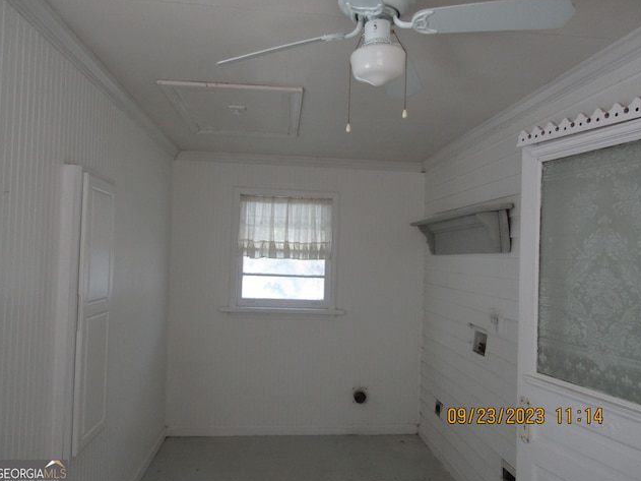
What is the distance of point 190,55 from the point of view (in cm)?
209

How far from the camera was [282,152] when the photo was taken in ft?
13.0

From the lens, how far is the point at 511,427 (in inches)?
104

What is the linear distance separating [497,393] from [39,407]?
95.5 inches

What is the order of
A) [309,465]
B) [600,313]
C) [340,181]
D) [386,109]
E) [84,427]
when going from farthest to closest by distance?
[340,181] → [309,465] → [386,109] → [84,427] → [600,313]

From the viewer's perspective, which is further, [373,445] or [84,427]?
[373,445]

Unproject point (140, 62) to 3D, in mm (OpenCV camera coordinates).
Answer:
(-856, -846, 2186)

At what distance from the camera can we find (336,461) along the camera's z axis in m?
3.60

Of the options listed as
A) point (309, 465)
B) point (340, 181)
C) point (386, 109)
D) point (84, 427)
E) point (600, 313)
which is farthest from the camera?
point (340, 181)

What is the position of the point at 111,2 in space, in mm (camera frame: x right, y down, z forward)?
(-761, -864, 1669)

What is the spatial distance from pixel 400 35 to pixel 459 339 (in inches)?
90.6

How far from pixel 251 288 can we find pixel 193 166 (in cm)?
121

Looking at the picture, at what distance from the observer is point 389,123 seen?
3.06 meters

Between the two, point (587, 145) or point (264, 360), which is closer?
point (587, 145)

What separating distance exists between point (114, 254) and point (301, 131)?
1.52 meters

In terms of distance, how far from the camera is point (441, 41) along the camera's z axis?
189 centimetres

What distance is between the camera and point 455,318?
3476 millimetres

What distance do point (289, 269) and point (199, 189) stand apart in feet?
3.53

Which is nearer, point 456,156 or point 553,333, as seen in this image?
point 553,333

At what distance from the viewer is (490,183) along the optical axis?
3.01 meters

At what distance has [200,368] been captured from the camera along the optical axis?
4055mm

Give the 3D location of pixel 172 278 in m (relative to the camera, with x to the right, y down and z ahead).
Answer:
(-1.31, 0.33, 4.05)

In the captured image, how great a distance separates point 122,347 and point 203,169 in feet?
6.06
